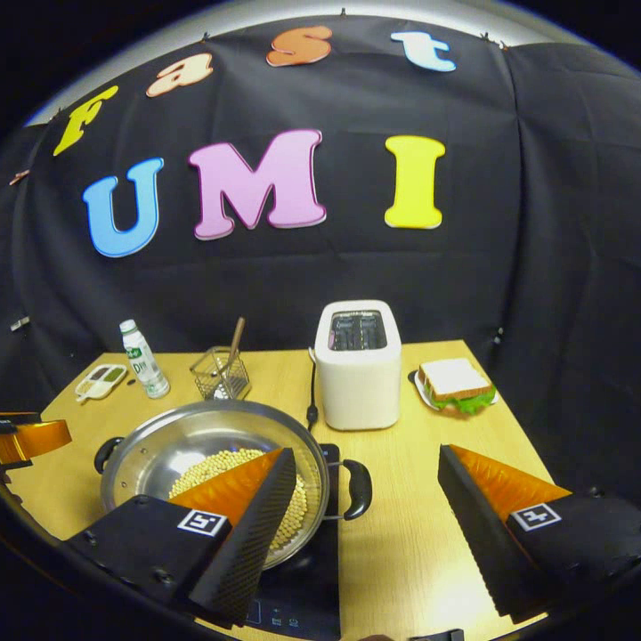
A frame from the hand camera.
(1) What's the grasp width for the white toaster located at column 356, row 336 (cm)? No need to be exact.
Solution: A gripper closing on the white toaster located at column 356, row 336 needs an opening of about 11 cm.
(2) Which is closest to the camera between the round steel pot located at column 142, row 459 and the bottle located at column 150, row 377?
Solution: Of the round steel pot located at column 142, row 459 and the bottle located at column 150, row 377, the camera is closer to the round steel pot.
(3) Give the depth of the white toaster located at column 356, row 336 relative to the camera. Measure in cm. No need to be exact.
Solution: The depth at the white toaster located at column 356, row 336 is 44 cm.
